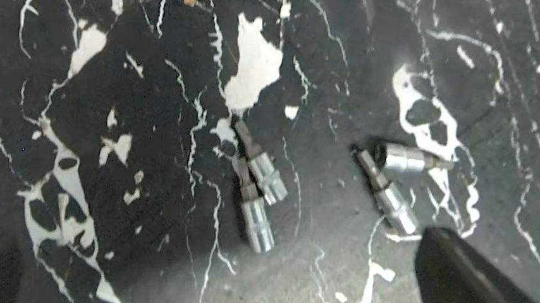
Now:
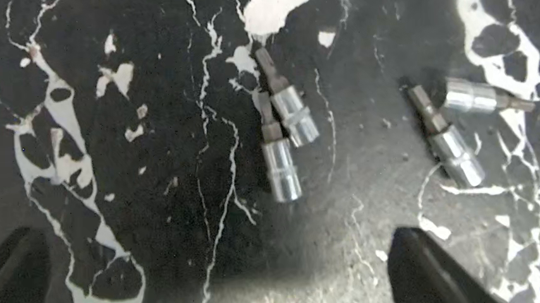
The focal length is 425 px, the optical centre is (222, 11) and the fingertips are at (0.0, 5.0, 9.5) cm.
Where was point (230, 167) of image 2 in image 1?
[214, 224]
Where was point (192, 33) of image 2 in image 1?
[181, 108]
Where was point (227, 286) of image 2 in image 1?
out of view
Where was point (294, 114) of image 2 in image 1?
[267, 176]
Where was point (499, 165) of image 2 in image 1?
[430, 215]
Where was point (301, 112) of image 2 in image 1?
[273, 174]
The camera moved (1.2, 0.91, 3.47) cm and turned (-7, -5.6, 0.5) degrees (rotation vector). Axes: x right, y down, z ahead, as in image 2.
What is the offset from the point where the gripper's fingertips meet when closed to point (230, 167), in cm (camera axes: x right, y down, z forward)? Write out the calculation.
In image 1: (214, 224)
Lens distortion: small
Without the rotation = (214, 224) rotated by (7, 5.6, -0.5) degrees = (257, 163)
Disparity in x = 257 - 230 = 27 px
Pixels from centre = 257 - 222 = 35 px
Depth = (focal length * move right - pixels from centre * move ahead) / disparity = (425 * 1.2 - 35 * 3.47) / 27 = (510 - 121.45) / 27 = 388.55 / 27 = 14.4 cm
Right of the camera ~ 0.3 cm
Down from the camera ~ 5.0 cm
From the fingertips = (right, down, depth) - fingertips = (0.3, 5.0, 14.4) - (0.0, 5.0, 9.5) = (0.3, 0.0, 4.9) cm
Between the fingers? no
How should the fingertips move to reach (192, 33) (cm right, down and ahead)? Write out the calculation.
In image 1: (181, 108)
Lens distortion: small
Without the rotation = (181, 108) rotated by (7, 5.6, -0.5) degrees = (224, 54)
Disparity in x = 224 - 192 = 32 px
Pixels from centre = 224 - 222 = 2 px
Depth = (focal length * move right - pixels from centre * move ahead) / disparity = (425 * 1.2 - 2 * 3.47) / 32 = (510 - 6.94) / 32 = 503.06 / 32 = 15.7 cm
Right of the camera = (x - centre x) * depth / focal length = (192 - 222) * 15.7 / 425 = -1.1 cm
Down from the camera = (y - centre y) * depth / focal length = (33 - 11) * 15.7 / 425 = 0.8 cm
From the fingertips = (right, down, depth) - fingertips = (-1.1, 0.8, 15.7) - (0.0, 5.0, 9.5) = (-1.1, -4.2, 6.2) cm
Between the fingers? no
